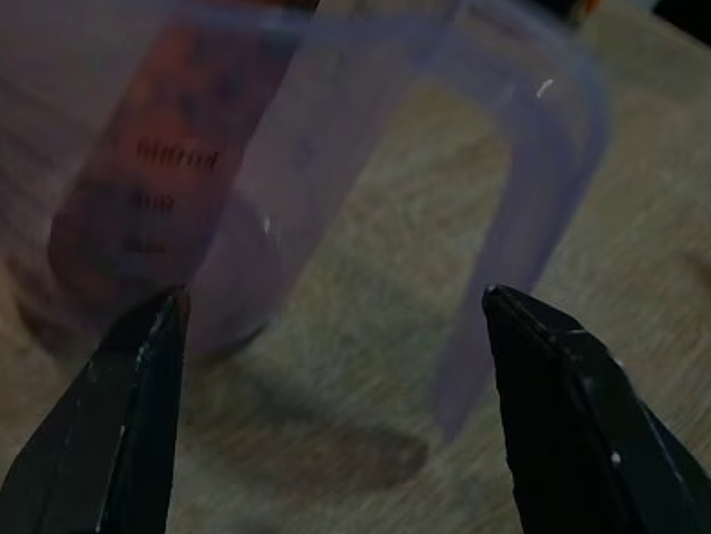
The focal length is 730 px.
The z-distance from the camera to pixel (112,343) is 8.6 cm.
Taking depth into account, pixel (623,204) and pixel (159,143) are 20.2 cm apart.
Pixel (177,329) appears at a camera distance of 9.9 cm.
Pixel (82,228) and pixel (392,432) sit about 8.2 cm from each other.
